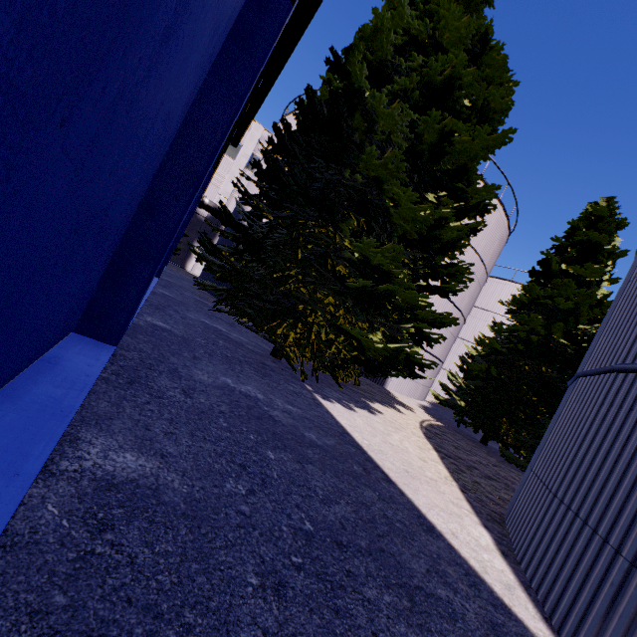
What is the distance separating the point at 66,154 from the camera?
1.51 m

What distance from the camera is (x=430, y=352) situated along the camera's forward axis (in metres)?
18.2

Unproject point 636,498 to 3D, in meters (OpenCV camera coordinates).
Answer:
(2.88, 1.63, 2.88)

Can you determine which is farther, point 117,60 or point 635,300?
point 635,300

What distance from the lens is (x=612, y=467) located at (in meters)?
3.34

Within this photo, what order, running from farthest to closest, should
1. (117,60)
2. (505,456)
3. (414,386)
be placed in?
(414,386), (505,456), (117,60)

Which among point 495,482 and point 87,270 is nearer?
point 87,270

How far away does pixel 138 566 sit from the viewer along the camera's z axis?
1663mm

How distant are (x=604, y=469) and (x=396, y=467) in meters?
2.70

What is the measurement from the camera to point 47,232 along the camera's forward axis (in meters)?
1.74

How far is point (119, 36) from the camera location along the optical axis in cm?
144

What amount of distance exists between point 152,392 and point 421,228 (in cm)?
643

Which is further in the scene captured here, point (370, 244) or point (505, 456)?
point (505, 456)

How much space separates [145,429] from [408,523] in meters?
2.99

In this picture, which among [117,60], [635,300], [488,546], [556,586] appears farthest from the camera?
[635,300]

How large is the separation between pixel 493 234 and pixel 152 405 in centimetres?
2001

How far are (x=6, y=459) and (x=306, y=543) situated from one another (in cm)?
203

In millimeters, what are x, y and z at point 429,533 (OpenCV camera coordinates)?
(1257, 2441, 3607)

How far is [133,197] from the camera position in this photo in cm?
343

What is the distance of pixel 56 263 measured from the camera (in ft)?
6.96

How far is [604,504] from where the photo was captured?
3199 millimetres

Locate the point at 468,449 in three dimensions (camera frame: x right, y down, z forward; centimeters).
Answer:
(509, 445, 1083)

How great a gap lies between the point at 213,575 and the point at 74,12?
2.62 metres
